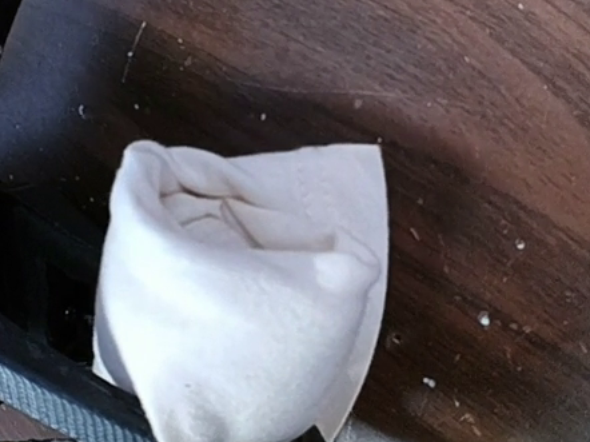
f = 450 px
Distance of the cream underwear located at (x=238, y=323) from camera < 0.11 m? Yes.
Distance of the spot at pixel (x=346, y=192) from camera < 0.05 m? No.
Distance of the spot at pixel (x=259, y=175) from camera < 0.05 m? No.
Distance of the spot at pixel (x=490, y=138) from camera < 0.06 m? No.
